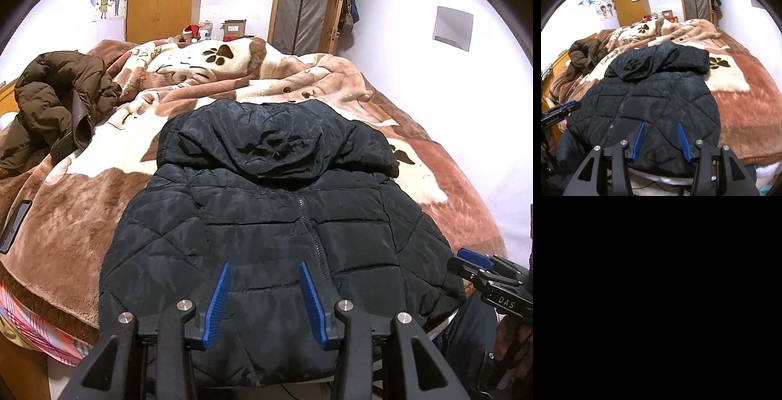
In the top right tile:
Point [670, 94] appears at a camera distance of 9.5 inches.
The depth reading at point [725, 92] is 10.1 inches.
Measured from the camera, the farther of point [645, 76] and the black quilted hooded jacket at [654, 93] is point [645, 76].
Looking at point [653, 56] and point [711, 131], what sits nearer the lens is point [711, 131].
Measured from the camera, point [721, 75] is 11.6 inches away.
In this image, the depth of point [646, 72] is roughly 12.8 inches.
